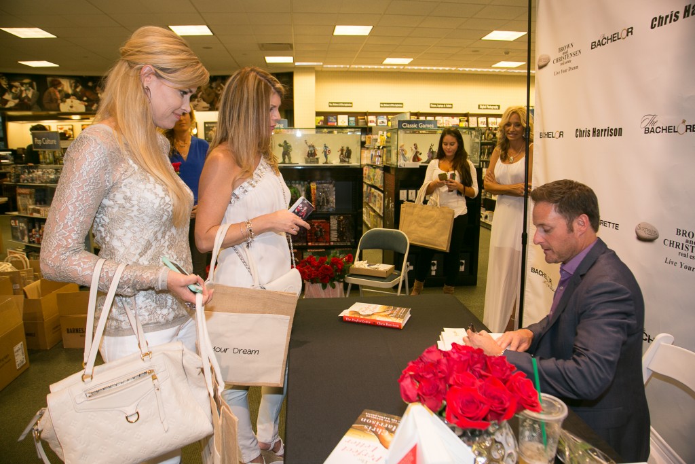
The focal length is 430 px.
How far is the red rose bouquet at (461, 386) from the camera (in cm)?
79.6
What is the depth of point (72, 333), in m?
3.547
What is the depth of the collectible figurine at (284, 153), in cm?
468.0
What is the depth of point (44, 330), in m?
3.541
